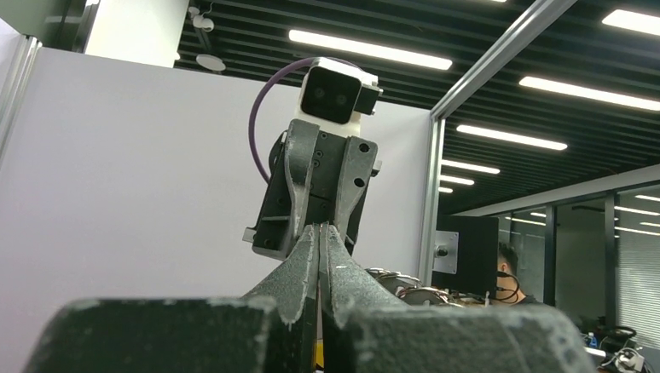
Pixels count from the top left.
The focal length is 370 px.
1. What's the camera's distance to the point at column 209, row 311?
It's 0.03 m away.
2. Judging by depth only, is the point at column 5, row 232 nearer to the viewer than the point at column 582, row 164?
Yep
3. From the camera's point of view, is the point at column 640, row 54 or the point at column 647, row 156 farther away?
The point at column 647, row 156 sits farther back.
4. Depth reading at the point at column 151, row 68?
About 0.90 m from the camera.
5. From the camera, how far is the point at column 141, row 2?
It's roughly 1.73 m from the lens.
